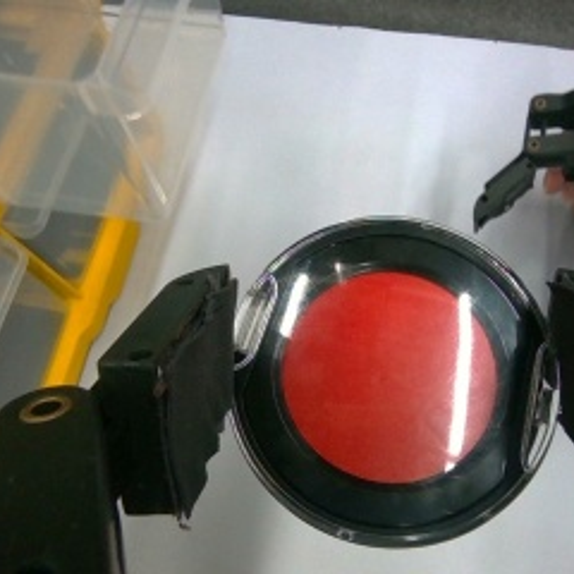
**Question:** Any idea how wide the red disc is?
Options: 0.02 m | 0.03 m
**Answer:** 0.03 m

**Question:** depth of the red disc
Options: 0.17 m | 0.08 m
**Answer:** 0.08 m

